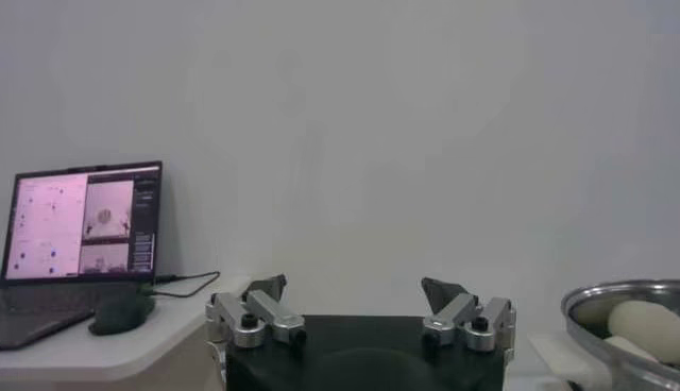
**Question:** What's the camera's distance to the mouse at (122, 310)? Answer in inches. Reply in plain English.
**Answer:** The camera sees the mouse at (122, 310) at a depth of 18.6 in.

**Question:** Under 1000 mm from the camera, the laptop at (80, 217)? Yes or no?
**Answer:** yes

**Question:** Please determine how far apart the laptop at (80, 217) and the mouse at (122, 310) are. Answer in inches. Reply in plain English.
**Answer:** Straight-line distance, the laptop at (80, 217) to the mouse at (122, 310): 14.6 in.

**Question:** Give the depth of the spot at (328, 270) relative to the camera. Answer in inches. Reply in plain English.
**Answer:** The camera is separated from the spot at (328, 270) by 27.2 in.

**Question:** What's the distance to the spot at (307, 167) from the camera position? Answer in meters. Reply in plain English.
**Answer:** The distance from the camera to the spot at (307, 167) is 0.694 m.

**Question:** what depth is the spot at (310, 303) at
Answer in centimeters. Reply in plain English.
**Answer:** Measured from the camera, the spot at (310, 303) is 69.7 cm away.

